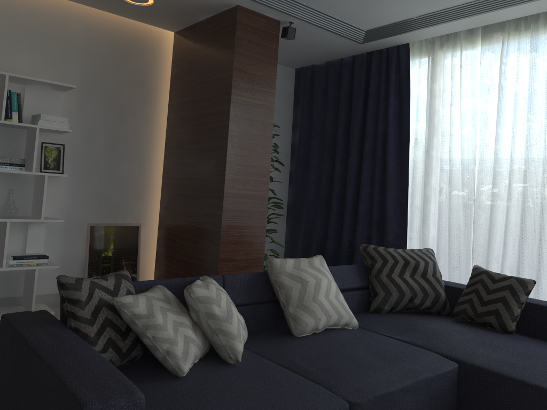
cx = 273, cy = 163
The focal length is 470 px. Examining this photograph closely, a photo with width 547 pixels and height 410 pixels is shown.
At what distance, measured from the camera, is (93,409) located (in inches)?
47.5

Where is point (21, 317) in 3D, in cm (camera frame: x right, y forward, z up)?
(-101, 189, -62)

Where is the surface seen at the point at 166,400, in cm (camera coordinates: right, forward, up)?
(-37, 164, -83)

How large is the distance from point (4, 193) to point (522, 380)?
3.70 metres

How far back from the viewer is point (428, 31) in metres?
4.08

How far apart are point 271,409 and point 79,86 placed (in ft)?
11.0

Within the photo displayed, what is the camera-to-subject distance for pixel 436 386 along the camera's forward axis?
2.16 meters

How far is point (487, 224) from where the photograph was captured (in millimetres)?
3836

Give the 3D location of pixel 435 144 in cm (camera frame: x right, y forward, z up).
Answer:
(146, 425, 16)

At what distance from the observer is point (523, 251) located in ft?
11.7

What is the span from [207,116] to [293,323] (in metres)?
2.04

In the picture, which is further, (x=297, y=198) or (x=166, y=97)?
(x=297, y=198)

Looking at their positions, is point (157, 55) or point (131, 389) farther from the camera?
point (157, 55)

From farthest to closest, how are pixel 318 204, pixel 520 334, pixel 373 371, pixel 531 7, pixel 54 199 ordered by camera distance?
pixel 318 204
pixel 54 199
pixel 531 7
pixel 520 334
pixel 373 371

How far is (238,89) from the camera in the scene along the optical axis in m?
3.78

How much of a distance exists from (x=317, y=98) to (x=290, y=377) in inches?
146

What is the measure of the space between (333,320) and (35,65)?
3.11m

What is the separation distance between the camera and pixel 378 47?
460 cm

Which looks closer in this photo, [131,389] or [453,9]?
[131,389]

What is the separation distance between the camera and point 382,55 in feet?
15.3

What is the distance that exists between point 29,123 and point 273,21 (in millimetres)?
2171

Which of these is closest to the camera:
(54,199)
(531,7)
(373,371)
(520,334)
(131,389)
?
(131,389)

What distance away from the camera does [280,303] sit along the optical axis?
258 centimetres
